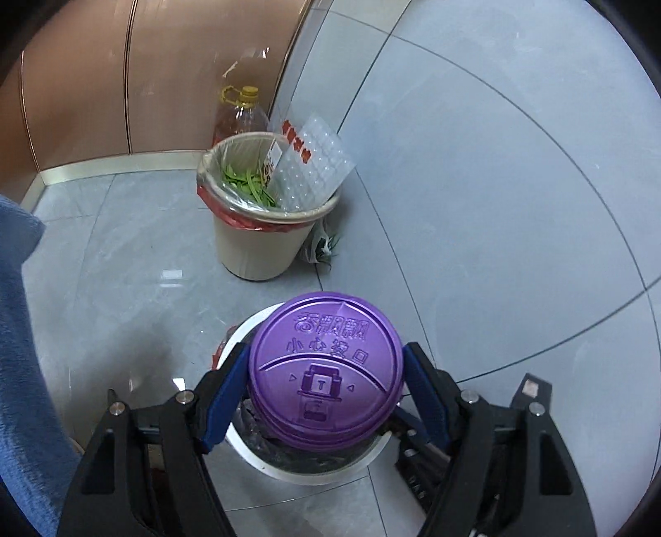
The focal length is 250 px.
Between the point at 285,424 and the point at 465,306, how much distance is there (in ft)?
0.891

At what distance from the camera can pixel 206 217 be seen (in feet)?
2.197

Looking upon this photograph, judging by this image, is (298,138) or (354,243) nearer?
(298,138)

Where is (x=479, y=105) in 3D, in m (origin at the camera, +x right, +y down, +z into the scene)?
(0.193, -0.219, 0.223)

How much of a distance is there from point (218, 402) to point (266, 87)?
75.1 centimetres

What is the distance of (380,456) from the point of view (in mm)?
447

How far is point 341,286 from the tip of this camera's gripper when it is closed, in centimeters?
45.8

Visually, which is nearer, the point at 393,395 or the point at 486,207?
the point at 393,395

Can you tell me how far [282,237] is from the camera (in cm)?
48.5

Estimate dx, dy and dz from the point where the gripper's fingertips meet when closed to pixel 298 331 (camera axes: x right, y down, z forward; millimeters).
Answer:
(-13, -10, -12)

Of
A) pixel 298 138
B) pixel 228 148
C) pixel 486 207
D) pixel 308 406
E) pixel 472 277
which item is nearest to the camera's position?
pixel 308 406

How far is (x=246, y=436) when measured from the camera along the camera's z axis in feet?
0.809

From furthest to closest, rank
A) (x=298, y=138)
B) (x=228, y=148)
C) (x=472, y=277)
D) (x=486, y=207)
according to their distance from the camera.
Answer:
(x=228, y=148) > (x=298, y=138) > (x=472, y=277) > (x=486, y=207)

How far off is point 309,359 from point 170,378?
0.500m

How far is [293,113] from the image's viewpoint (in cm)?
48.9

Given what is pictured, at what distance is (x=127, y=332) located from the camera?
0.440 m

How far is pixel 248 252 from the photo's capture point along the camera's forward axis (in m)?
0.514

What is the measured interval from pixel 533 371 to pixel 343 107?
618mm

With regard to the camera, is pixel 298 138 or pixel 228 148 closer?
pixel 298 138

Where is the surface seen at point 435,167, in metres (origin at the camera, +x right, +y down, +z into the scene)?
(0.154, -0.157, 0.312)

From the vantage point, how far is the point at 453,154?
11.01 inches

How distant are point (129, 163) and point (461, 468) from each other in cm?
98.6

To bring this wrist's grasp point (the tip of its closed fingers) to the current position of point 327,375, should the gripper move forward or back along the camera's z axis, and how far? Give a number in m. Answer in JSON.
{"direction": "back", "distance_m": 0.024}

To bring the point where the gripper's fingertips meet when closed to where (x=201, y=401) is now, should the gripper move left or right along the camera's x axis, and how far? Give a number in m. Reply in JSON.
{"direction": "left", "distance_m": 0.043}

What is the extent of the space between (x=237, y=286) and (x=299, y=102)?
1.527 ft

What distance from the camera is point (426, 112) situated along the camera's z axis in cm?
30.7

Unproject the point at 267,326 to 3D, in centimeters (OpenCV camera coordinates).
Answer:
(-2.9, 2.4, 12.0)
